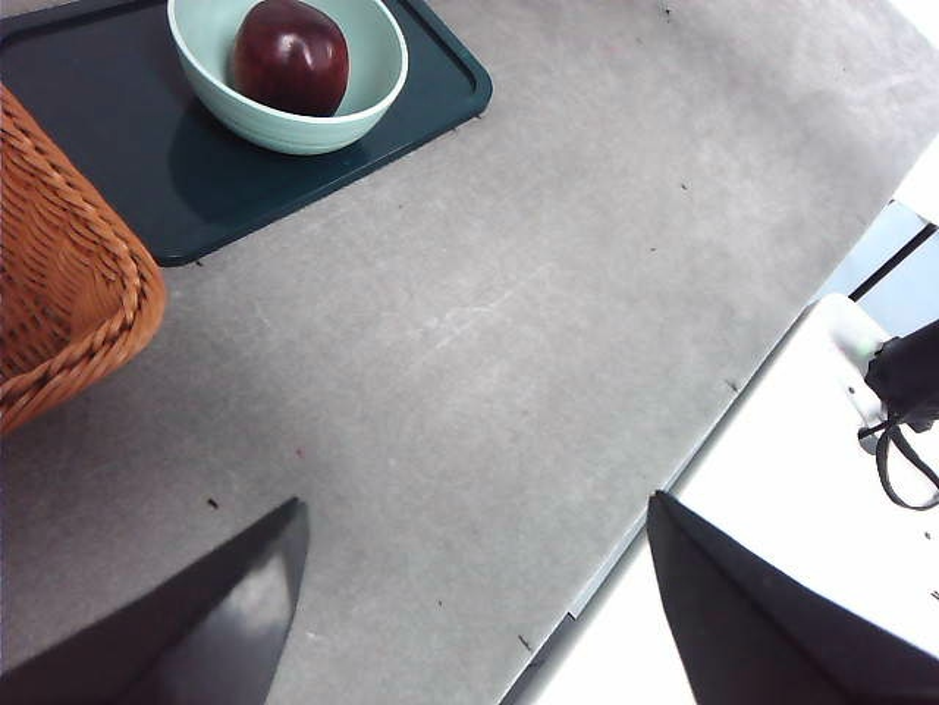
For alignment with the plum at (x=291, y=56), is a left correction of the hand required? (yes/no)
yes
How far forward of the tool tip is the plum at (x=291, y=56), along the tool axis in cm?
26.6
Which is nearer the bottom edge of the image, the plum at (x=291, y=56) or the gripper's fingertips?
the gripper's fingertips
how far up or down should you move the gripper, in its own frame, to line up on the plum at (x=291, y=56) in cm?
up: 9.3
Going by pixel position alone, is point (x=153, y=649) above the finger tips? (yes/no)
no
